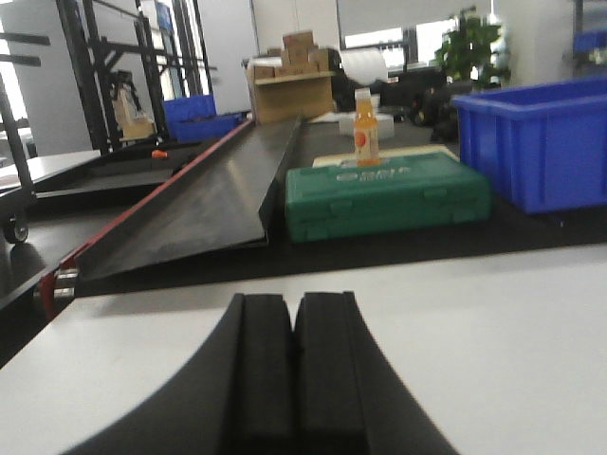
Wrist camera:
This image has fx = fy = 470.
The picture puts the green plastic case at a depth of 78 cm.
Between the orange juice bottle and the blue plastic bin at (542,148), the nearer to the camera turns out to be the blue plastic bin.
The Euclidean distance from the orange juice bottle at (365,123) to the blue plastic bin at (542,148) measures 53 cm.
